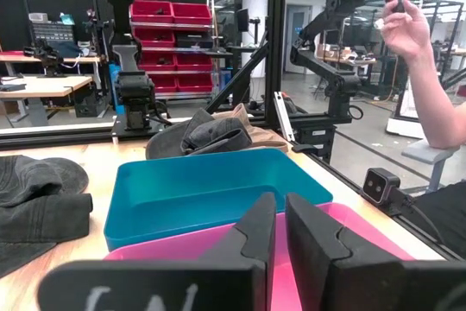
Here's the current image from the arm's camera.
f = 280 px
Would you say the hat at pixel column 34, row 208 or the pink bin at pixel column 179, row 247 is closer to the gripper's fingertips?

the pink bin

With the blue bin at pixel column 181, row 194 as the reference, is the hat to its left or right in the image?

left

Would the gripper's fingertips be past the blue bin at pixel column 181, row 194 after a 20cm push forward? Reply YES or NO.

NO

Determine whether the pink bin at pixel column 179, row 247 is down or up from the blue bin at pixel column 181, row 194 in the image.

down

